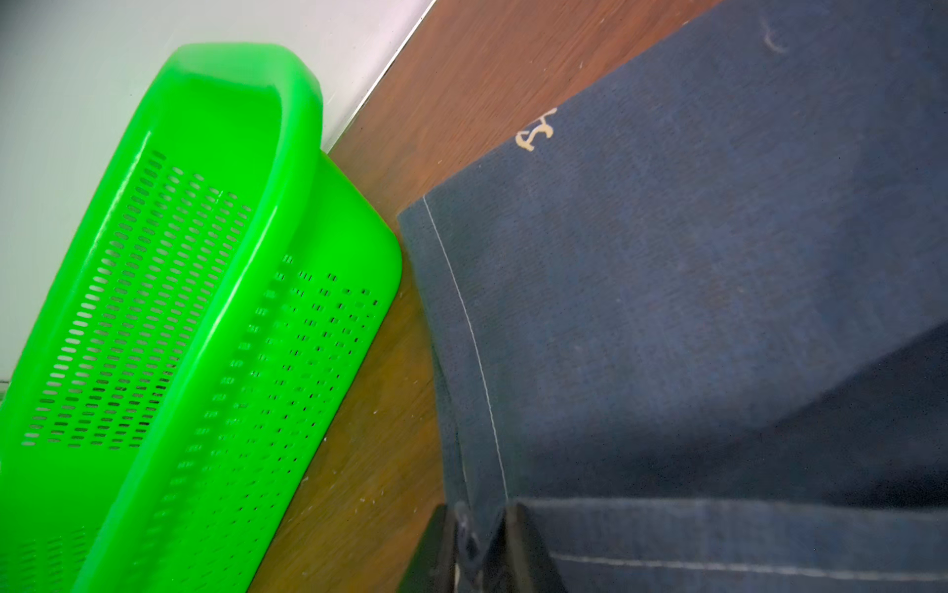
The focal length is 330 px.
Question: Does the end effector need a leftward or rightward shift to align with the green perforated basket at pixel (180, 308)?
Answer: left

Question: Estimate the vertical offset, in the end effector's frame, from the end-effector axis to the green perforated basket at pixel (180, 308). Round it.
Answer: down 0.04 meters

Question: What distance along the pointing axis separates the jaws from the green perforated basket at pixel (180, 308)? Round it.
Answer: 0.18 meters

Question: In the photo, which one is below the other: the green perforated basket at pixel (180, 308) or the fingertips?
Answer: the fingertips

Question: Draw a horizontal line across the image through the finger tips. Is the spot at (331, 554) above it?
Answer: no

